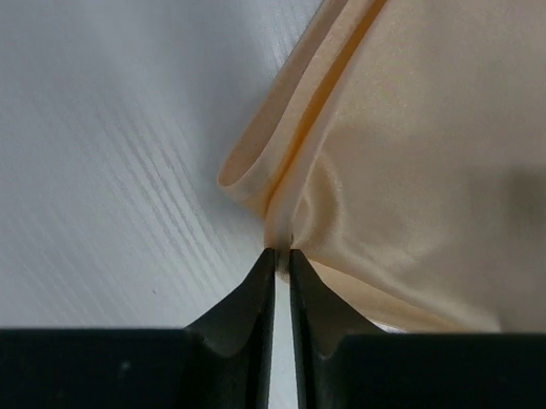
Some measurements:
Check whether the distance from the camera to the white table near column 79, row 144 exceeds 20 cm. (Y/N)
N

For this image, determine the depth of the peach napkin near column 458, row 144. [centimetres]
around 15.8 cm

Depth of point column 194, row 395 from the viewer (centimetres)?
around 3.8 cm

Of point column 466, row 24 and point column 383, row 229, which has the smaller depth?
point column 466, row 24

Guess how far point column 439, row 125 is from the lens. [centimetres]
around 15.4 cm

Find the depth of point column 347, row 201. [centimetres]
around 15.4 cm

